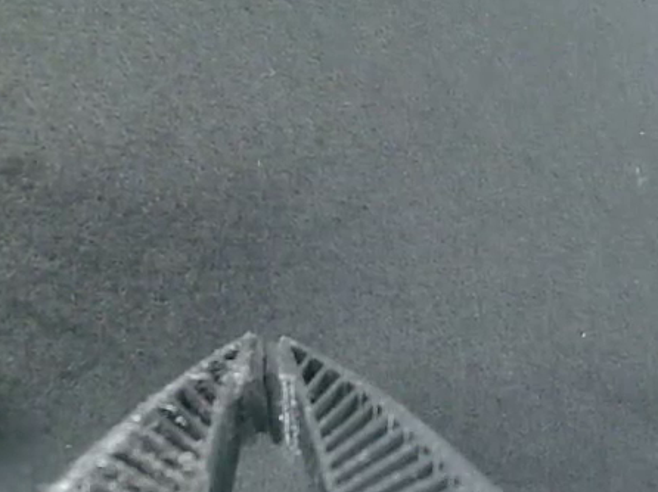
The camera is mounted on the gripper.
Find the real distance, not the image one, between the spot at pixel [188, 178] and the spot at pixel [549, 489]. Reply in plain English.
The distance is about 6.3in.
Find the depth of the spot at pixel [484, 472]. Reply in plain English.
Somewhere near 8.4in.
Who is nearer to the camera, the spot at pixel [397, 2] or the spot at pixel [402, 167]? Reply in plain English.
Going with the spot at pixel [402, 167].
